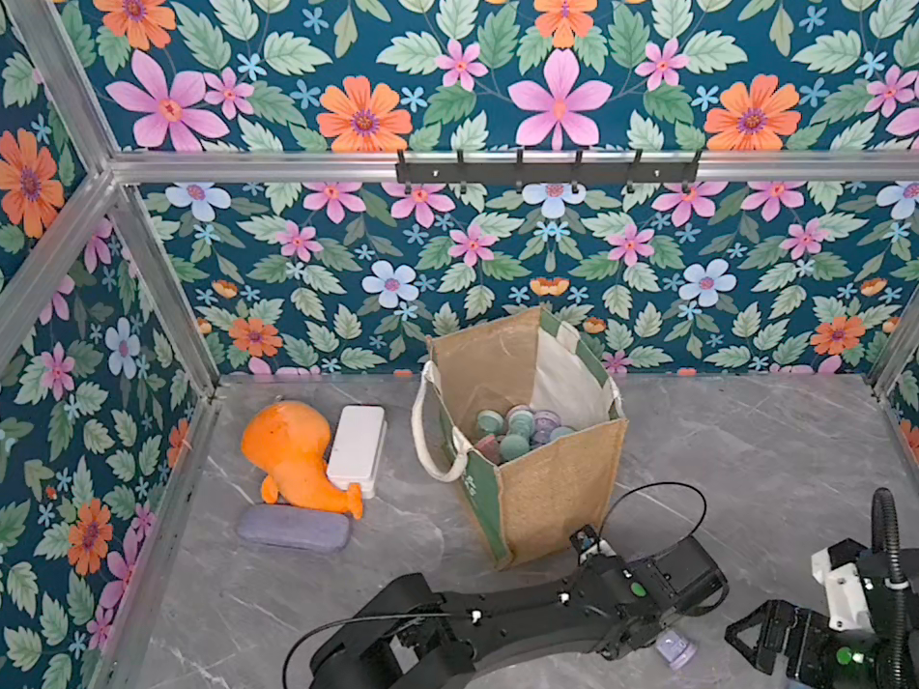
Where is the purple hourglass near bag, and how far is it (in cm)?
(546, 419), 106.9 cm
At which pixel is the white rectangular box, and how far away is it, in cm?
(358, 439), 108.9 cm
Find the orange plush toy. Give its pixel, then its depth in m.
(287, 442), 1.041 m
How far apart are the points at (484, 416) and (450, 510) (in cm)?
16.4
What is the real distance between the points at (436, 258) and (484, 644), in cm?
72.0
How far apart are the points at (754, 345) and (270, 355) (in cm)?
83.8
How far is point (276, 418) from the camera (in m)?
1.058
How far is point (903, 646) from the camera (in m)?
0.539
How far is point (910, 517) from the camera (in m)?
1.055
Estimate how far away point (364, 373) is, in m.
1.262
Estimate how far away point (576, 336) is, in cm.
95.5
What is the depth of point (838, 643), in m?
0.624
